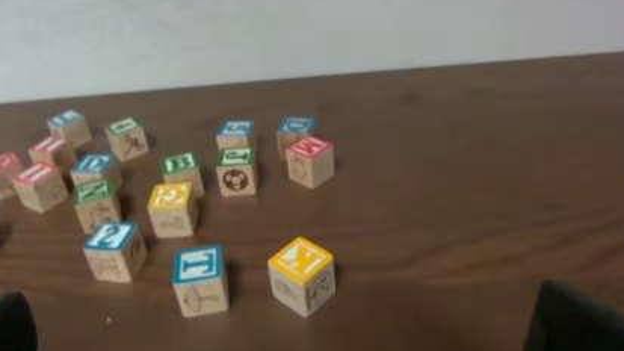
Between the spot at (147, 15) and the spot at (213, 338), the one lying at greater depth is the spot at (147, 15).
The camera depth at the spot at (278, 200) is 15.9 inches.
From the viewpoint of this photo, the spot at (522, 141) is 17.9 inches away.
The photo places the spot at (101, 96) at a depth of 24.2 inches.
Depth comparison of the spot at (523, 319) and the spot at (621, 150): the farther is the spot at (621, 150).
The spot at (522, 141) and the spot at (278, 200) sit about 8.9 inches from each other.
